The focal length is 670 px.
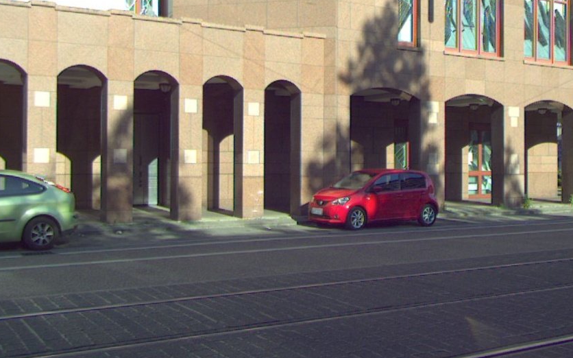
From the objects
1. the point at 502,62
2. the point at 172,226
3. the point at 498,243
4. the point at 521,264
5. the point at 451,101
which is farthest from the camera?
the point at 451,101

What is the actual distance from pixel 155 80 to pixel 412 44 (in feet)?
26.5

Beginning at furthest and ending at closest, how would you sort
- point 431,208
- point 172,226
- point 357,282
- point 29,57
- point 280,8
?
point 280,8 > point 431,208 > point 172,226 > point 29,57 > point 357,282

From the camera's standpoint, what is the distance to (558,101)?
2460 cm

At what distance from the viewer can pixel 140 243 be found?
1462 cm

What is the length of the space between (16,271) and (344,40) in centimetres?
1146

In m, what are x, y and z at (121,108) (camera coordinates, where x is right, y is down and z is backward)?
(-3.93, -1.64, -16.04)

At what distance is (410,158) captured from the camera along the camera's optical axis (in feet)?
69.1

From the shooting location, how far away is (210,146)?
20.4 m

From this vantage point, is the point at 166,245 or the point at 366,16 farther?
the point at 366,16

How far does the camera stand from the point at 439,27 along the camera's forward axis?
21222 millimetres

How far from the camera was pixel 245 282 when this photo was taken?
30.8ft

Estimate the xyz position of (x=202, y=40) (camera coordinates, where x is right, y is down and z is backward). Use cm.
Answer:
(-214, -340, -1709)

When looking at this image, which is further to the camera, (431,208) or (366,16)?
(366,16)

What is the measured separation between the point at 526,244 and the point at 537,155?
1635 cm

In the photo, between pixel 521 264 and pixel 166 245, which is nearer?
pixel 521 264

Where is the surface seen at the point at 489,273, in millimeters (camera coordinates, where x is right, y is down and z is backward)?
(2758, 1226, -9264)

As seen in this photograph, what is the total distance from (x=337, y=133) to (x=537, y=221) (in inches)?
239

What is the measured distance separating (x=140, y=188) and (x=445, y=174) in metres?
11.6

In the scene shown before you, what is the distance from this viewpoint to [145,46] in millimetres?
16347

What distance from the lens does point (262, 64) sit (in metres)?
17.9

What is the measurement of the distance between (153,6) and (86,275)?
41.7ft

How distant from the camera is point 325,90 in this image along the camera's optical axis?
1893cm
